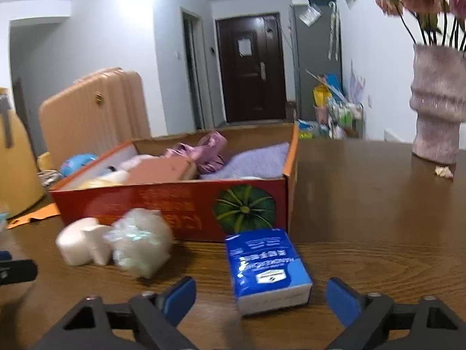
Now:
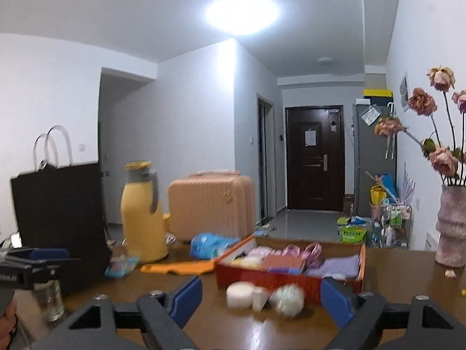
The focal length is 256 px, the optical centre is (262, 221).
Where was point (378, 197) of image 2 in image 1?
[322, 97]
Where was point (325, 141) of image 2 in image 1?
[261, 50]
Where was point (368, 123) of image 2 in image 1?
[307, 23]
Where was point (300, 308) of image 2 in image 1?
[159, 255]
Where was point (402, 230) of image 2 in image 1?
[353, 132]
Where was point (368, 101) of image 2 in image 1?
[306, 1]
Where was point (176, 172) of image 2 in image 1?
hidden
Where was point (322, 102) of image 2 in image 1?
[257, 10]
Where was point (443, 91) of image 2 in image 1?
out of view
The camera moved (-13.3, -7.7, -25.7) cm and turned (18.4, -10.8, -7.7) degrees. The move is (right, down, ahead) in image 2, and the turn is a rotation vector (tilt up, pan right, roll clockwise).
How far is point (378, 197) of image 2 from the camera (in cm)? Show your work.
In image 1: (322, 97)
Lens distortion: too large to triangulate
Depth ≈ 267.1 cm
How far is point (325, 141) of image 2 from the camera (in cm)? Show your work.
In image 1: (261, 50)
Lens distortion: too large to triangulate
Depth ≈ 477.1 cm
